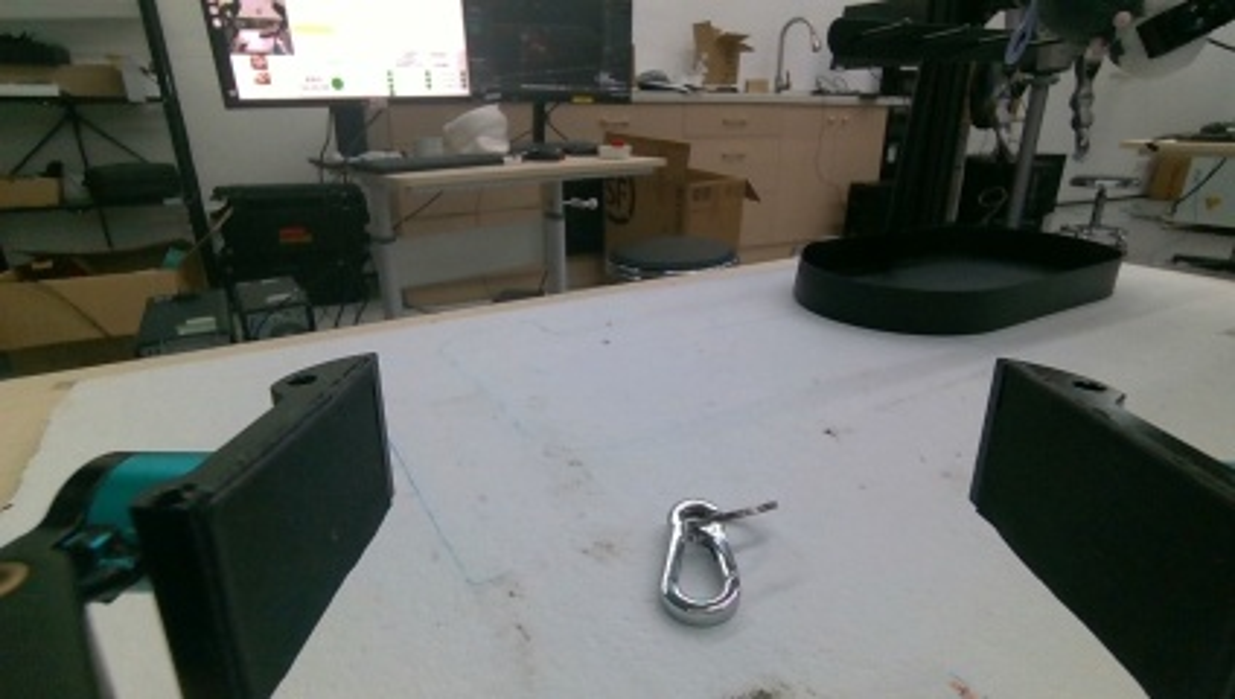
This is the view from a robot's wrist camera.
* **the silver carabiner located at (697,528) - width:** 2.2 cm
